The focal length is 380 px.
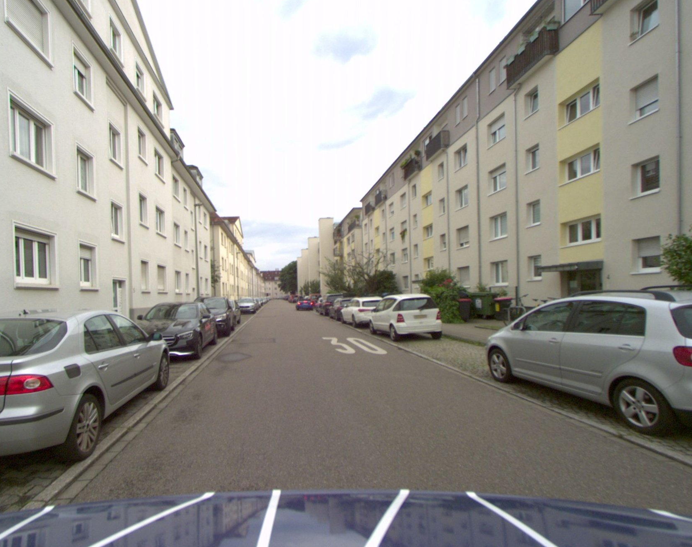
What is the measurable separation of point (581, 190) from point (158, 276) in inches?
779

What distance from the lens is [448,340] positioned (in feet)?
44.9

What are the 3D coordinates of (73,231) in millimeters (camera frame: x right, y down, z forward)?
(-8310, -1319, 10324)

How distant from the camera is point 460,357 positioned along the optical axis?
1051 centimetres

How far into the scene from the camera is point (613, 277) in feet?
55.2

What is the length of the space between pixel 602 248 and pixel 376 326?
9596 mm

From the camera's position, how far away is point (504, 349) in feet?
23.1

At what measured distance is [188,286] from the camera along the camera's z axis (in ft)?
86.1

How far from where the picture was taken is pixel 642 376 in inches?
186

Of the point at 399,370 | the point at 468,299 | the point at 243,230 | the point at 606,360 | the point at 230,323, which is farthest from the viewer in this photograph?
the point at 243,230

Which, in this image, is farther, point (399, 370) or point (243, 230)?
point (243, 230)

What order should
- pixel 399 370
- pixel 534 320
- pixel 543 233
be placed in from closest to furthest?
pixel 534 320
pixel 399 370
pixel 543 233

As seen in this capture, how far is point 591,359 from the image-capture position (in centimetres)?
531

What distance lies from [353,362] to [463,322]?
1007cm

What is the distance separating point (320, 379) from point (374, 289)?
3224 cm

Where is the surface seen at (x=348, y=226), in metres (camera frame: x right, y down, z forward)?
(-0.35, -8.05, 69.33)

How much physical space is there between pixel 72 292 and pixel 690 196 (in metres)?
19.3

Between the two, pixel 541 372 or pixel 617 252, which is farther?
pixel 617 252

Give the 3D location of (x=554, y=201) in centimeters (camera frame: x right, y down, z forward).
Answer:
(929, -321, 1999)

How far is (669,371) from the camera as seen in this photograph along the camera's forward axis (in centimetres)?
451

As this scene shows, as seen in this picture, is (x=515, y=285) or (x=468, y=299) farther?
(x=515, y=285)

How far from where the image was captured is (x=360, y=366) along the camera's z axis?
896cm

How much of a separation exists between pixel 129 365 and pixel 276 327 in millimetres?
15012
